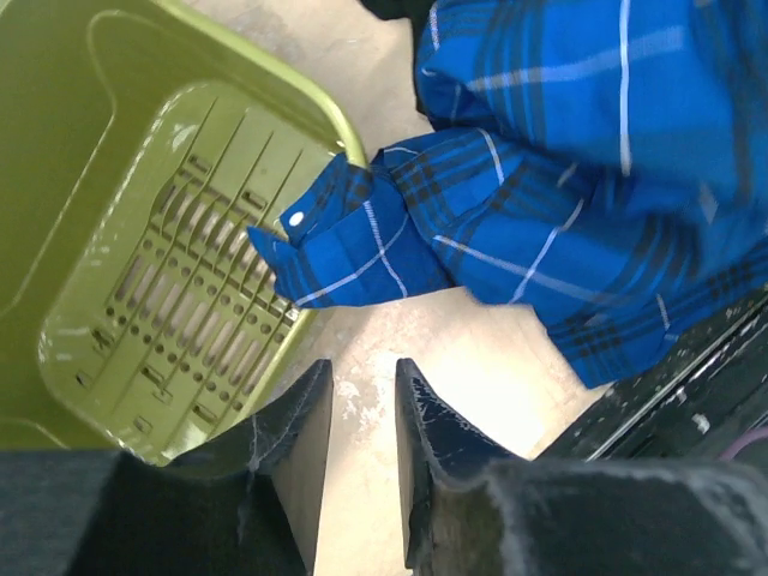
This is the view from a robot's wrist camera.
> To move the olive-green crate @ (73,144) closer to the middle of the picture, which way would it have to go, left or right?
Right.
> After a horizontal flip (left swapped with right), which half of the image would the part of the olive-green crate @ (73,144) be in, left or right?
Right.
